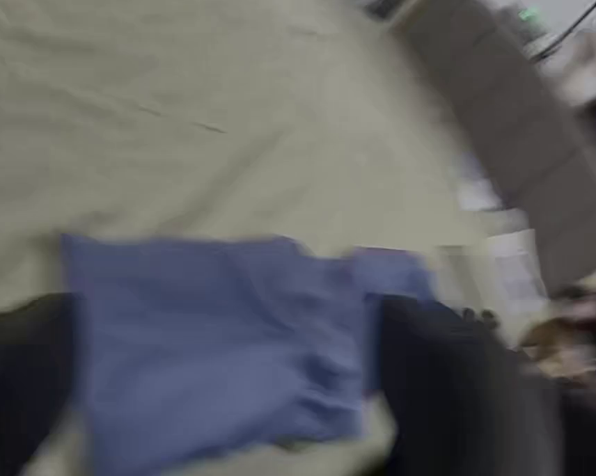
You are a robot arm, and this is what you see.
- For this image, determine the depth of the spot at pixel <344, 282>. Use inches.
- ~18.2 inches
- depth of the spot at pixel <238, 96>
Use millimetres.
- ~504 millimetres
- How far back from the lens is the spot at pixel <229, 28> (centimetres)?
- ~57.4 centimetres
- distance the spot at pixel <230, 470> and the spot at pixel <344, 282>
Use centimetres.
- ~24.4 centimetres
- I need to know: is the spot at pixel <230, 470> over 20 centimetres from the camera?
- yes
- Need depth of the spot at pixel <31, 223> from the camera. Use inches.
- ~9.3 inches
